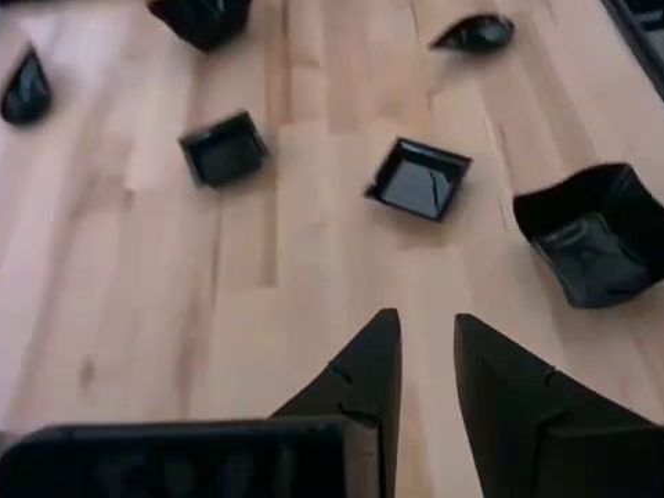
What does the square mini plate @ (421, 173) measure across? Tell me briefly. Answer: It's about 2.2 in across.
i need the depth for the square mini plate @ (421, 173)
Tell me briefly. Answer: That's 13.2 in.
